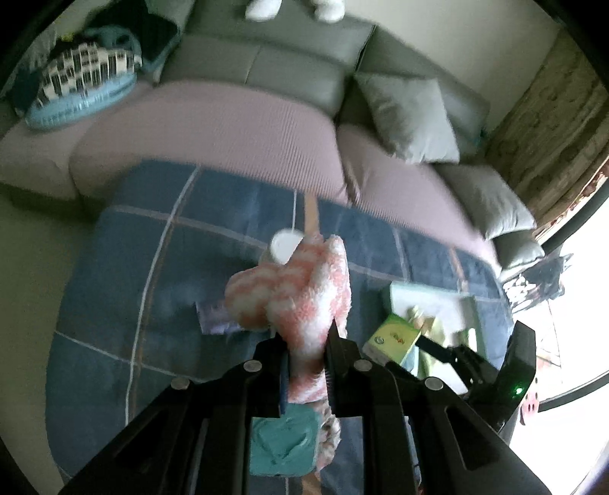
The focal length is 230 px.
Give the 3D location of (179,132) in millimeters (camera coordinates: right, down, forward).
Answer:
(-293, -306, 436)

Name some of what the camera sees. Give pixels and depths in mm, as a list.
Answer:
- blue checked table cover (126, 289): 240 mm
- fluffy pink-and-white cloth (301, 289): 100 mm

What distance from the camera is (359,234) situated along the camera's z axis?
44.7cm

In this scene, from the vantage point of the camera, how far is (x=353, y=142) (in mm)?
723

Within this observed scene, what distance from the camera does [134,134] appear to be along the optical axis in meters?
0.40

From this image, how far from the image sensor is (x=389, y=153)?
71.4 cm

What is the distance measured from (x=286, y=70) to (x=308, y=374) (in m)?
0.95

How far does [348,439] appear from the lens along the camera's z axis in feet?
0.83

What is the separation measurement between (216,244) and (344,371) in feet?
0.96

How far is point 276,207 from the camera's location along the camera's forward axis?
408mm

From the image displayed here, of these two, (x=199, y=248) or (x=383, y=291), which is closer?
(x=199, y=248)

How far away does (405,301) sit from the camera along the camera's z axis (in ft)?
1.32

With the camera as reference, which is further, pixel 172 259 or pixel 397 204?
pixel 397 204

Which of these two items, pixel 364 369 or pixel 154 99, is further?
pixel 154 99

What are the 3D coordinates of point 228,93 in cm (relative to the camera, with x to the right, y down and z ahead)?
(-24.7, -55.7, 59.9)

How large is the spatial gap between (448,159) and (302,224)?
2.633 ft

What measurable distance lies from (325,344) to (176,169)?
1.422 feet

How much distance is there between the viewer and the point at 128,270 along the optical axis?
25.2 centimetres
